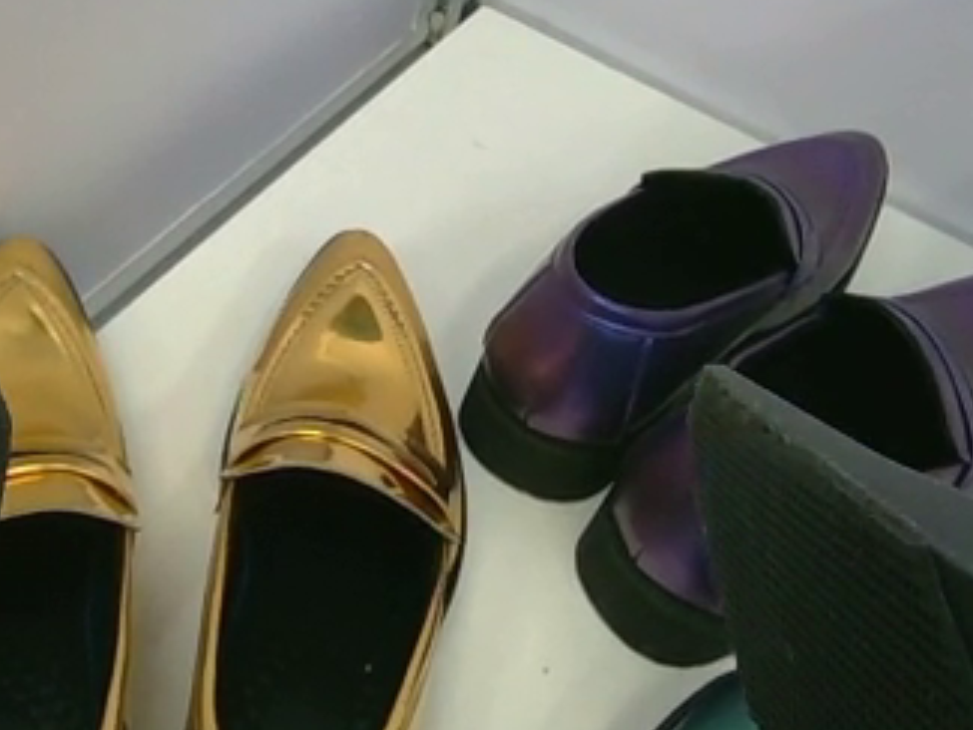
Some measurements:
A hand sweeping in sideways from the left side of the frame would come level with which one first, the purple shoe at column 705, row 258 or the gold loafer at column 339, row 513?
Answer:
the gold loafer
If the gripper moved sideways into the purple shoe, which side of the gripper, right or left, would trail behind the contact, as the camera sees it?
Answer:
left
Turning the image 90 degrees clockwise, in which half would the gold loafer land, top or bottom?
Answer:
top
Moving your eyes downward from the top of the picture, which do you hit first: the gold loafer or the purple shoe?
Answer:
the purple shoe
